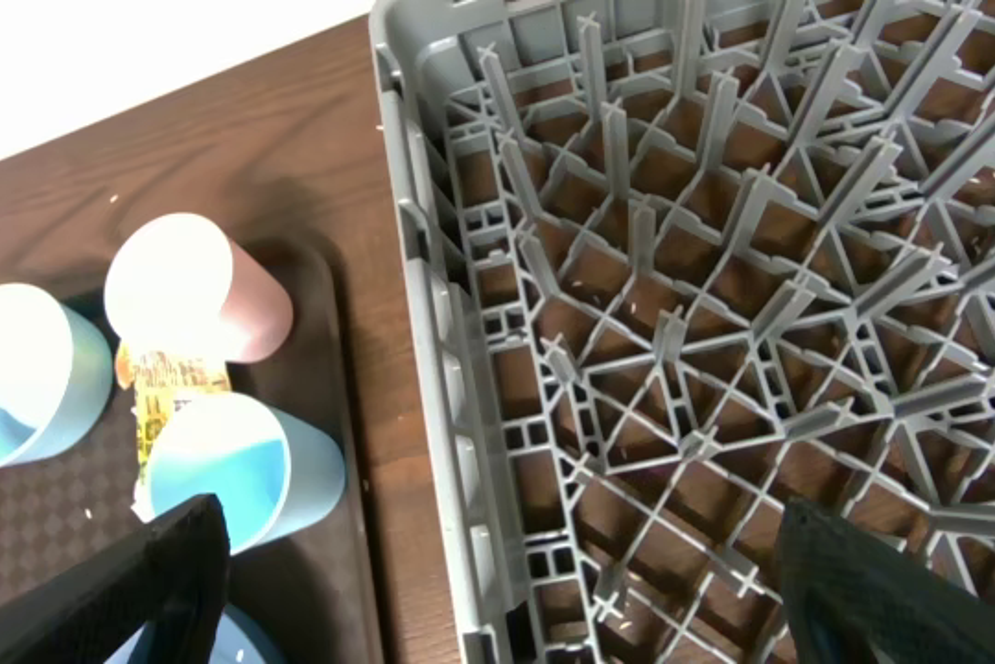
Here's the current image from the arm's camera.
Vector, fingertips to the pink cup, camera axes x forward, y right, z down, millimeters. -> (225, -167, -48)
